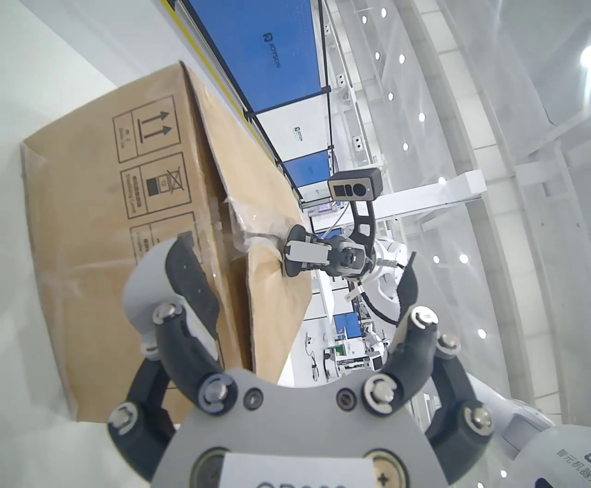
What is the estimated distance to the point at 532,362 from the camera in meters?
4.490

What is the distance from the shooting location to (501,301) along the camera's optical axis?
5.024 m

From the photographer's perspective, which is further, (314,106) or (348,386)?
(314,106)

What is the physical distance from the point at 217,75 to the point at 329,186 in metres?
2.612

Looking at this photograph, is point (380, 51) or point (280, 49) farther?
point (380, 51)

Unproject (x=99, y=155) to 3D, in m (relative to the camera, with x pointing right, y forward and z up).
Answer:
(-0.139, 0.145, 0.062)

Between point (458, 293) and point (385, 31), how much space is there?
23.705ft

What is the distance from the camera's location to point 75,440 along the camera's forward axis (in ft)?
0.507

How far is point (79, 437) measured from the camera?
0.158 m

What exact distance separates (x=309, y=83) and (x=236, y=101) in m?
0.884

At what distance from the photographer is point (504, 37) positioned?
358.3 centimetres

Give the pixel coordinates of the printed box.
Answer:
(115,207)

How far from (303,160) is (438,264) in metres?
5.088

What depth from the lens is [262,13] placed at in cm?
175.7

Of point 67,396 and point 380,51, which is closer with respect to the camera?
point 67,396

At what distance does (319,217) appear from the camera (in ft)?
21.554

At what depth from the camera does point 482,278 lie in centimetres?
523.2

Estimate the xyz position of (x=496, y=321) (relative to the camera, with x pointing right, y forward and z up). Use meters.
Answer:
(4.704, 5.077, -1.871)
